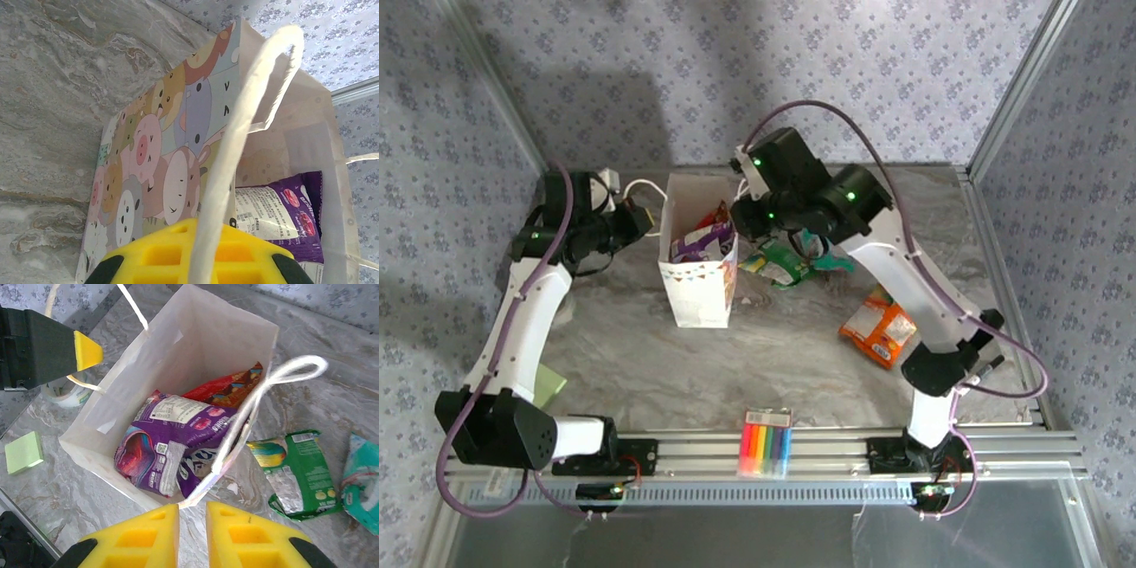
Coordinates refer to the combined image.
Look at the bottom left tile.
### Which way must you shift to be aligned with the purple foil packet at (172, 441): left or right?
Relative to my fingers, the purple foil packet at (172, 441) is on my left.

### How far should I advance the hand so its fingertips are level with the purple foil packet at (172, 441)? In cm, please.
Along the tool axis, the purple foil packet at (172, 441) sits beyond the tool tip by 13.7 centimeters.

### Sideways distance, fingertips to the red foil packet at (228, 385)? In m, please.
The sideways correction needed to align the end effector with the red foil packet at (228, 385) is 0.047 meters to the right.

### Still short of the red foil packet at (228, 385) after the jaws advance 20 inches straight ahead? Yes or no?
no

